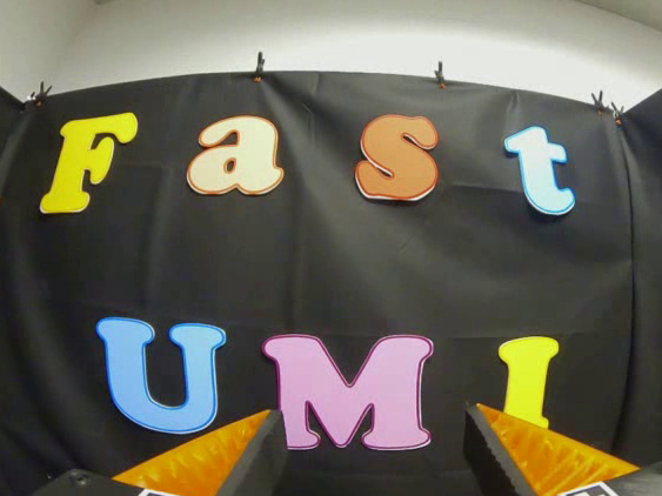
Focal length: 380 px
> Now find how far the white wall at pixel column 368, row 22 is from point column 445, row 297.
roughly 171.6 centimetres
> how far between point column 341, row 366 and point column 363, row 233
roughly 34.1 centimetres
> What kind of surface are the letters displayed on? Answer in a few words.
A hanging black cloth
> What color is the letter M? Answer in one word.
Purple
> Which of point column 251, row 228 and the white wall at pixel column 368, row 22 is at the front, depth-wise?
point column 251, row 228
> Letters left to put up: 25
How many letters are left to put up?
There are 25 letters left to put up.
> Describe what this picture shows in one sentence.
Colorful cutout letters spelling "Fast UMI" are mounted on a black cloth backdrop, with two orange-and-black gripper fingers in the foreground.
